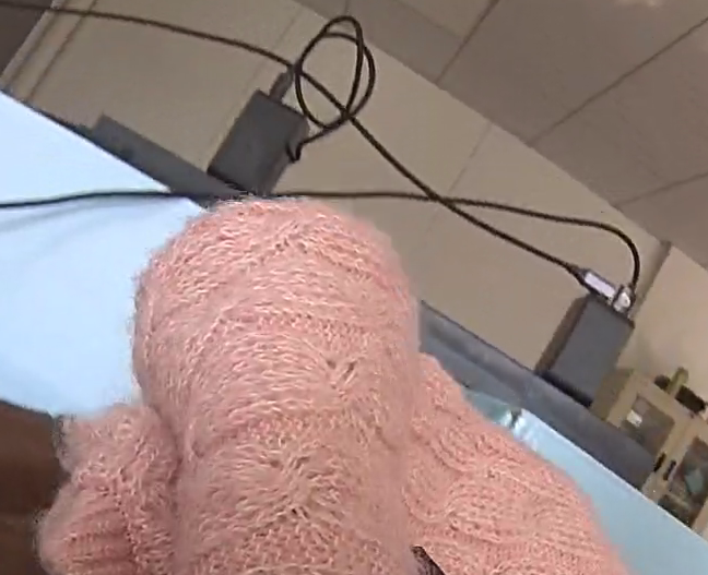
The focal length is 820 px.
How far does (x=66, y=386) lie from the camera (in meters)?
0.392

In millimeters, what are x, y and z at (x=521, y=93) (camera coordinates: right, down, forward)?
(825, -954, 3862)

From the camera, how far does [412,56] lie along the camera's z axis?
4152mm

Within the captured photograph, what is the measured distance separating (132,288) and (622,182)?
13.151 ft

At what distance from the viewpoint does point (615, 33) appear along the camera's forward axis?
2.903 metres

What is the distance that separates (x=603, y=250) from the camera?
169.16 inches

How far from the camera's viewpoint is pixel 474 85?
4069 millimetres

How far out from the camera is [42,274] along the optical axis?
39.8 centimetres

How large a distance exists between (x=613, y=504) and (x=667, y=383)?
3919mm

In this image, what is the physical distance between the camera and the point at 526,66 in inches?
140.17

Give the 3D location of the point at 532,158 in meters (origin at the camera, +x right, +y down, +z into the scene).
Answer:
(0.971, -0.705, 4.326)

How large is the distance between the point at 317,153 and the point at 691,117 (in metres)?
1.915

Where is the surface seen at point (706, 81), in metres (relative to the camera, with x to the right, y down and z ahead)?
(1.327, -0.792, 2.801)

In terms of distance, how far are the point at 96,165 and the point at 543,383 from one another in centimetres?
28.7

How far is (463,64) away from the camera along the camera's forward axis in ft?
12.851

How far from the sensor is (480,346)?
49.0cm

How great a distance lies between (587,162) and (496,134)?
0.517 meters
